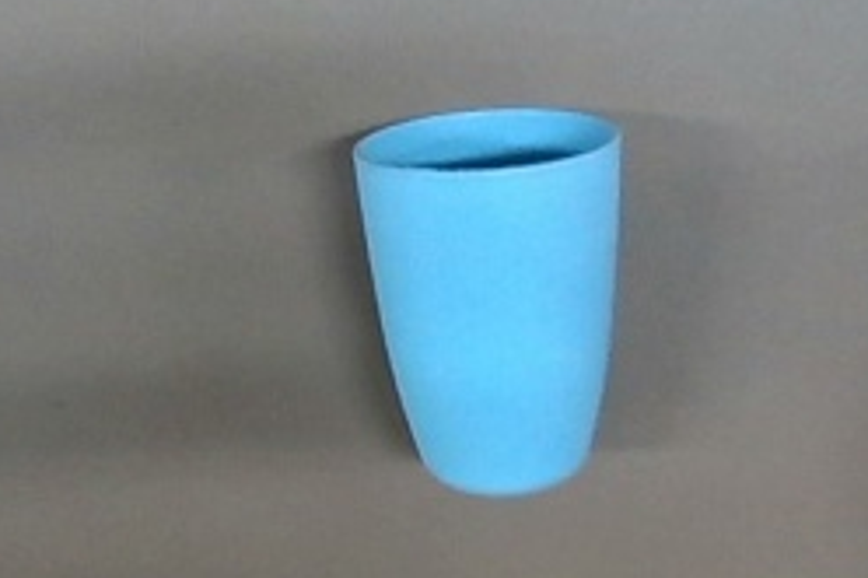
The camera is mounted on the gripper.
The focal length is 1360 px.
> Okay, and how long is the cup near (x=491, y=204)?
12 cm.
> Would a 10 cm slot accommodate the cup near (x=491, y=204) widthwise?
Yes.
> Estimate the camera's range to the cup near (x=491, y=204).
37 cm.
